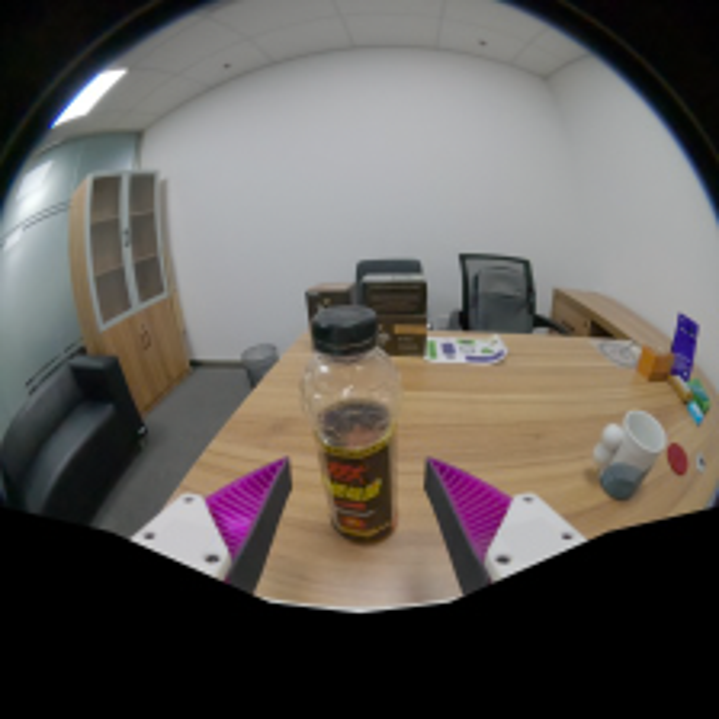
depth excess of pixel column 502, row 242 over pixel column 547, row 473: 123 cm
depth of pixel column 325, row 216: 162 cm
closer to viewer pixel column 476, row 415 vs pixel column 165, row 441: pixel column 476, row 415
pixel column 399, row 139 camera range: 133 cm
sensor-to-pixel column 216, row 415 distance: 162 cm
